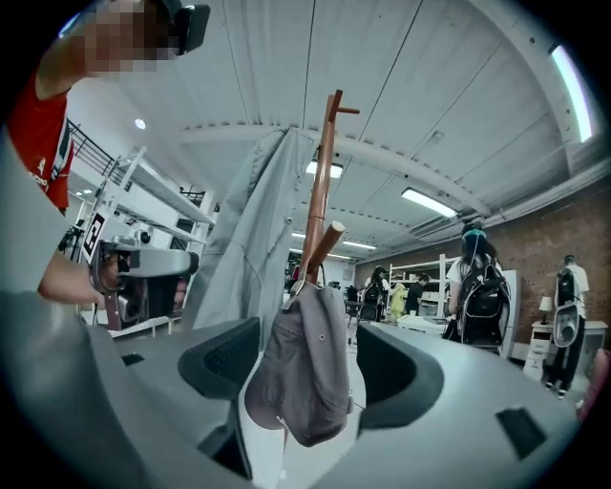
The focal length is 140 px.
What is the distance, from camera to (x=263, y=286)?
0.616ft

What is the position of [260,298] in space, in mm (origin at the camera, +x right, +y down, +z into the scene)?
(-62, 71, 183)

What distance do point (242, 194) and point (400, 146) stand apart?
2.091 metres

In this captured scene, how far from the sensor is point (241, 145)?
178.2 centimetres

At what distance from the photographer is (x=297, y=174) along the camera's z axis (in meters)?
0.245

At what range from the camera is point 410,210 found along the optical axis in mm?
2633

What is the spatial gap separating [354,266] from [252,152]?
16.723ft

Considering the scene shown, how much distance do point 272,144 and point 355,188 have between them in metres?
2.535

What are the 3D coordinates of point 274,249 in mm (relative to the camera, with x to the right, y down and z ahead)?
(-45, 6, 203)

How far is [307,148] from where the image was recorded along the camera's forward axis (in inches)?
10.41

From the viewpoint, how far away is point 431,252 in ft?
11.011

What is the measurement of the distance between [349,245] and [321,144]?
431.8 cm

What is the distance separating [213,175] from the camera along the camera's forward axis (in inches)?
99.50

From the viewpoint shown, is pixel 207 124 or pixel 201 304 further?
pixel 207 124

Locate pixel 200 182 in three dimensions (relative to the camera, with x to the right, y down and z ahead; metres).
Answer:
(-2.119, -1.254, 2.374)

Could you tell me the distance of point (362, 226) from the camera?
3910 mm

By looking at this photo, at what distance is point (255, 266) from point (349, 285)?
16.638 feet

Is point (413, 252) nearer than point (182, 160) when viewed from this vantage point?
No

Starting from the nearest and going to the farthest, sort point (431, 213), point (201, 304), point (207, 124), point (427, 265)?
point (201, 304)
point (207, 124)
point (431, 213)
point (427, 265)

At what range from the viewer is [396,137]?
129.0 cm

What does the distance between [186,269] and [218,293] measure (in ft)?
0.153

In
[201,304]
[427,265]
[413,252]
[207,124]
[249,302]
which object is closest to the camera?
[201,304]

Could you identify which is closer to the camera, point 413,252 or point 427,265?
point 427,265
